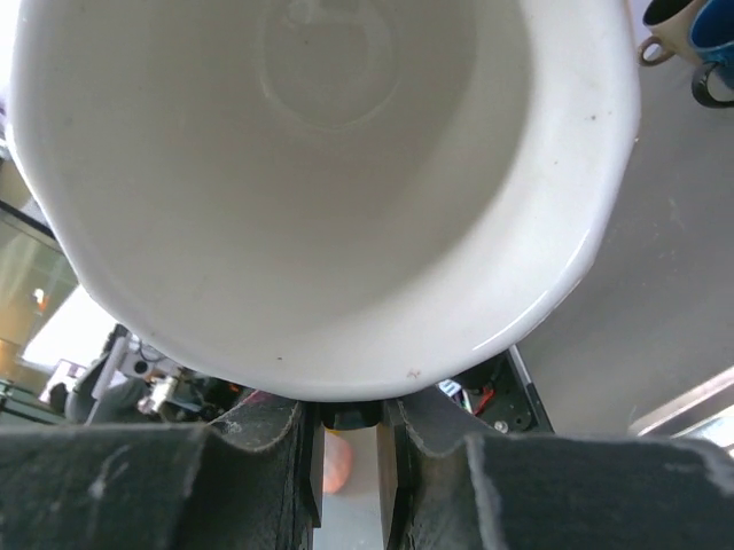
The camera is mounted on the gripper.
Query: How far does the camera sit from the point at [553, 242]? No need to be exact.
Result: 3 in
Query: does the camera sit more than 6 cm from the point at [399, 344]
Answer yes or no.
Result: yes
